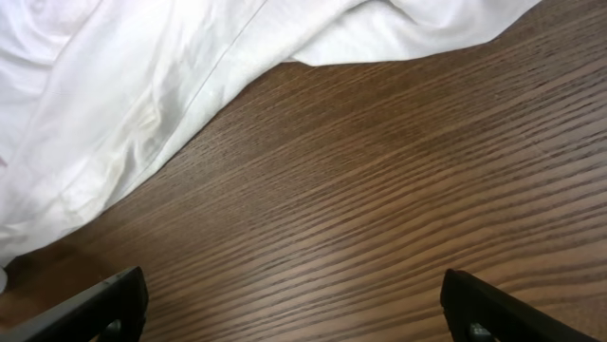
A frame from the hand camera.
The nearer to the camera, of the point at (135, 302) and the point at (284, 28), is the point at (135, 302).
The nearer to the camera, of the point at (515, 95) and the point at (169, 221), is the point at (515, 95).
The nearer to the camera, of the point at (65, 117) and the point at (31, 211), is the point at (65, 117).
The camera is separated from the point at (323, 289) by 233 millimeters.
